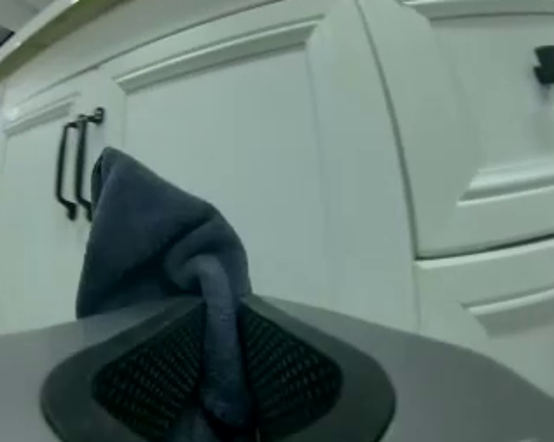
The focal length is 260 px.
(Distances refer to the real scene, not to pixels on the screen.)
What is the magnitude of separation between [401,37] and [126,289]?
0.237 m

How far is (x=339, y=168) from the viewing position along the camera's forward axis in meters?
0.178

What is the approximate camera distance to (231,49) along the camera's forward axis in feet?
0.632

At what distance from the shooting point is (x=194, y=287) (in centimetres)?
10.8

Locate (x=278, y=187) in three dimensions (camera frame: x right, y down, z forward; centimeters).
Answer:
(0.2, -2.4, 18.9)

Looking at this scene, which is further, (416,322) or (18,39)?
(18,39)

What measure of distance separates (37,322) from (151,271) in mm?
308

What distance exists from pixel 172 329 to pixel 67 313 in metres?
0.254

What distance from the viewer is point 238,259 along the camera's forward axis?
117mm

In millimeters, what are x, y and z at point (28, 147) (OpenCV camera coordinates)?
(-346, -90, 259)

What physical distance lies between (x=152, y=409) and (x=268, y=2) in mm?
282

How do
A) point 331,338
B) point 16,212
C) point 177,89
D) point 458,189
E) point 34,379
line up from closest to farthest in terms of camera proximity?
1. point 34,379
2. point 331,338
3. point 458,189
4. point 177,89
5. point 16,212

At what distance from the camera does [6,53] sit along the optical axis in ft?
0.794

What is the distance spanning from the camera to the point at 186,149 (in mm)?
205

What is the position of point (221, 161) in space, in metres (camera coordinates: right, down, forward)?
(-0.043, -0.046, 0.198)

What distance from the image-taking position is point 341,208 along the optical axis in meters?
0.179

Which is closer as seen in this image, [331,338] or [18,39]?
[331,338]

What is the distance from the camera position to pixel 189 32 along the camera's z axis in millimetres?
200

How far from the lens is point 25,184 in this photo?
0.259m

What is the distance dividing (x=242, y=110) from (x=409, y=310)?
186mm

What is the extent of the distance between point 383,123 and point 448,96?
5.2 centimetres

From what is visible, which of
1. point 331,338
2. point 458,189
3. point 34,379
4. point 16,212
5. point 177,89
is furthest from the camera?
point 16,212

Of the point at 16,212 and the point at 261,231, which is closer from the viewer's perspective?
the point at 261,231
